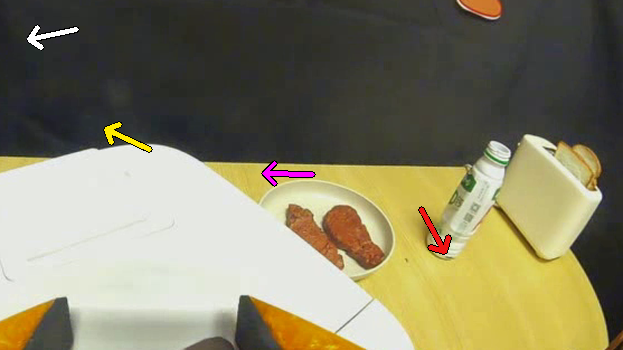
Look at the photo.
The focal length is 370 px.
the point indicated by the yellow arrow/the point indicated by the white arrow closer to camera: point indicated by the white arrow
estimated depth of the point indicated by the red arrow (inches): 20.7
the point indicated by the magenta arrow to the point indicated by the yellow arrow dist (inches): 12.0
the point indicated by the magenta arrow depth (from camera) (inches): 24.2
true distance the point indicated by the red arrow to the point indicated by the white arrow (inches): 30.9
